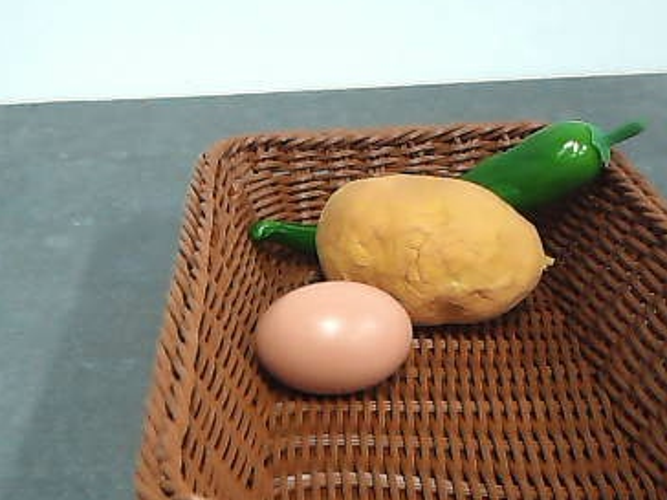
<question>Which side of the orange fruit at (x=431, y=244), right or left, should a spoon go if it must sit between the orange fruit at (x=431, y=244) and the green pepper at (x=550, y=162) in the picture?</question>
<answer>right</answer>
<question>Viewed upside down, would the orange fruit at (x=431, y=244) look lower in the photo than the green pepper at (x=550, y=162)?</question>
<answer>no</answer>
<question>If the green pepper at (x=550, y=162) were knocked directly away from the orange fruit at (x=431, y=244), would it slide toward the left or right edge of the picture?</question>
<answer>right</answer>
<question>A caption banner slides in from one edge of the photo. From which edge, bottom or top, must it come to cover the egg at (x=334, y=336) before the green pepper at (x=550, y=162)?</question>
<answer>bottom</answer>
